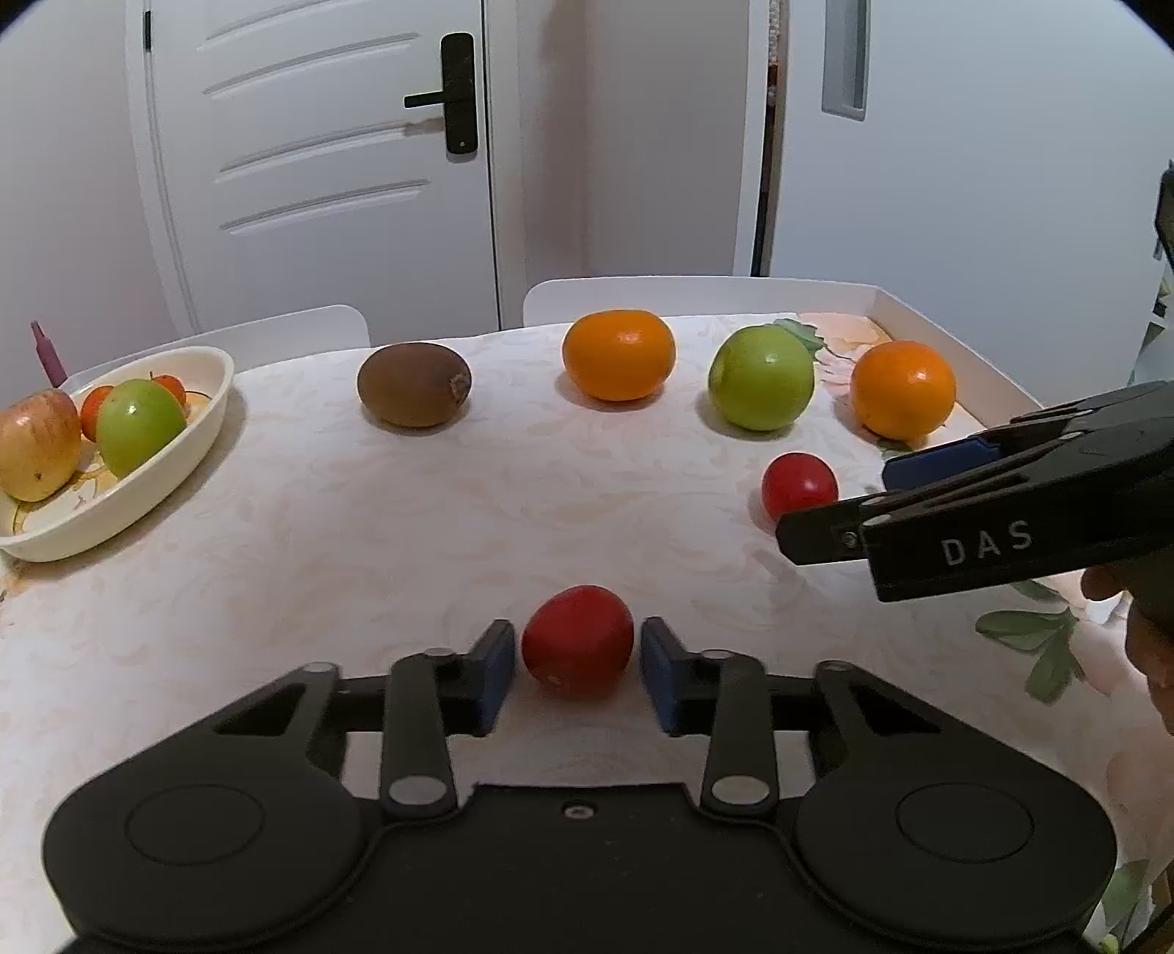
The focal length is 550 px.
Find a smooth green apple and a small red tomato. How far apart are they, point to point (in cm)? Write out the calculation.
Smooth green apple: pixel (760, 376), depth ≈ 23.9 cm
Small red tomato: pixel (577, 641), depth ≈ 14.2 cm
Difference in the image plane ≈ 12.8 cm
Depth difference = 23.9 - 14.2 = 9.7 cm
Total distance = sqrt(difference in the image plane^2 + depth difference^2) = sqrt(12.8^2 + 9.7^2) = 16.1 cm
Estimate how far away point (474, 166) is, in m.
0.974
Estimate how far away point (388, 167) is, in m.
0.940
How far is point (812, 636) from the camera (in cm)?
17.0
